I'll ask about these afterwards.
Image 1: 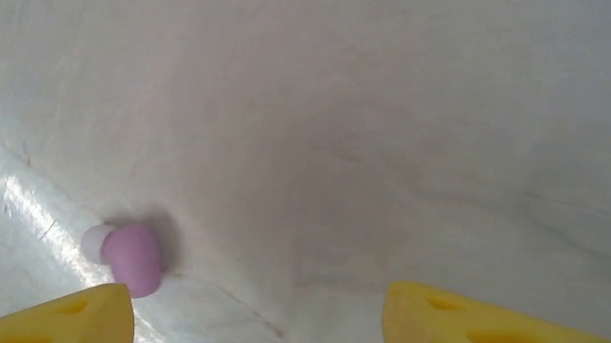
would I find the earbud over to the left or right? left
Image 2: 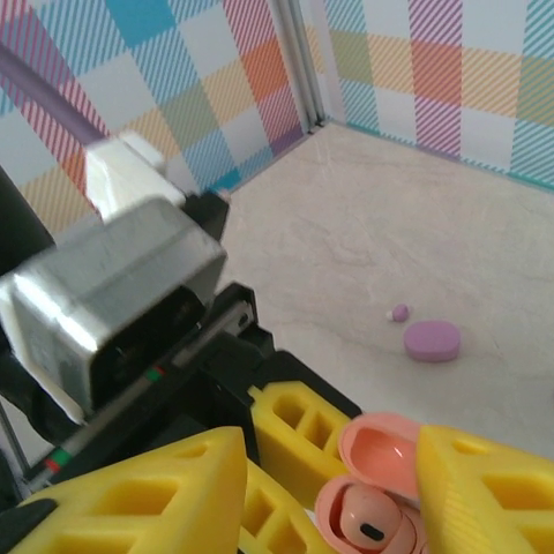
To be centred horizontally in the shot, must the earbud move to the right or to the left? left
